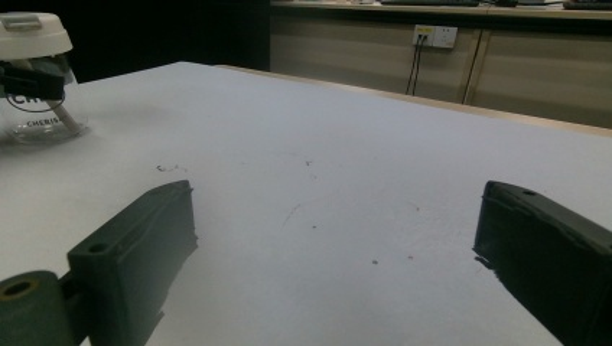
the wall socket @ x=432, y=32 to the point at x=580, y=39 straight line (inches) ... 19.8
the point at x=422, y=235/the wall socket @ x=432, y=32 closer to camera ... point at x=422, y=235
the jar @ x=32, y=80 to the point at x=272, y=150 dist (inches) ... 8.8
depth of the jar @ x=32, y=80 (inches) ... 11.0
